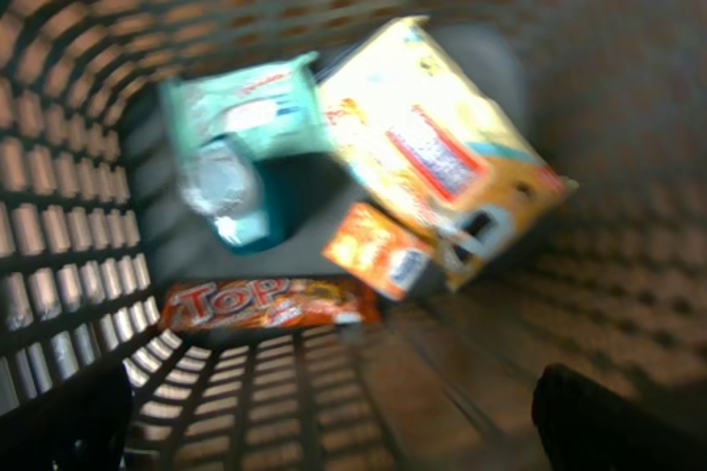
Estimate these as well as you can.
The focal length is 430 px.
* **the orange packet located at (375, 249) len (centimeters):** 7.5
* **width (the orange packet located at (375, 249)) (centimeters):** 5.3
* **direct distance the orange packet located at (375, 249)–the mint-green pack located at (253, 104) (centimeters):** 15.2
